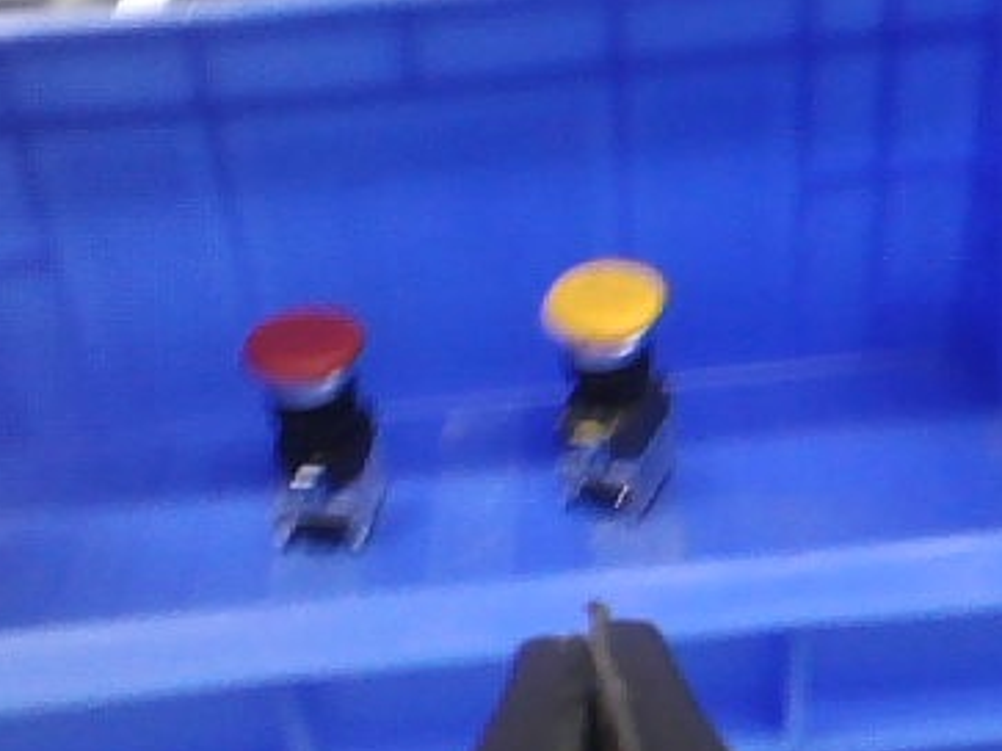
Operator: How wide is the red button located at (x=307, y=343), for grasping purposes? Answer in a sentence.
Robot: My estimate is 3.7 centimetres.
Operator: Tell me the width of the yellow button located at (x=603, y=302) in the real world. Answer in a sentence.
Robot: I'd estimate 3.9 centimetres.
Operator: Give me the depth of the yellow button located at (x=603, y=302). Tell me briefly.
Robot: Around 42.8 centimetres.
